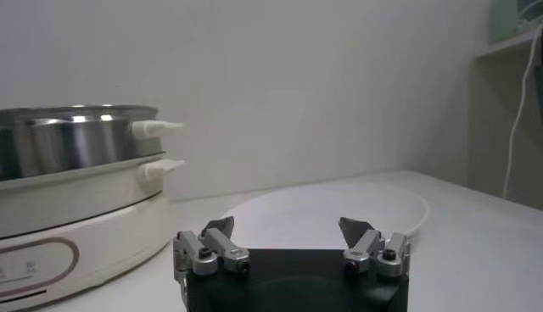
Which is closer: the spot at pixel (492, 238), the spot at pixel (237, 105)? Answer: The spot at pixel (492, 238).
how far between the spot at pixel (102, 47) and the spot at pixel (241, 192)
(in centimetres) Round it. Don't use digits. Answer: Fifty centimetres.
The spot at pixel (282, 153) is how far from the camera in centimetres? Round it. Don't use digits. Answer: Seventy-four centimetres.
Range to the spot at pixel (89, 131) in centimetres? Round it. Don't use digits. Answer: Thirty-four centimetres.
